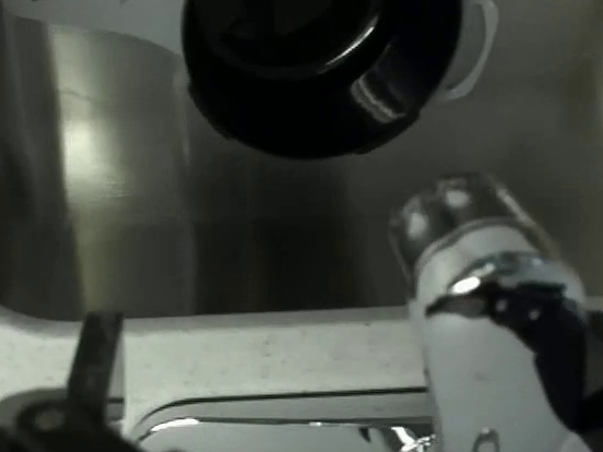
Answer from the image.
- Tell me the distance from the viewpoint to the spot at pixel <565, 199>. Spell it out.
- Forty-seven centimetres.
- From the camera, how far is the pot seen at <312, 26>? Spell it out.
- Forty-one centimetres.
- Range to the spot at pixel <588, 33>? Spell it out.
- Forty-four centimetres.
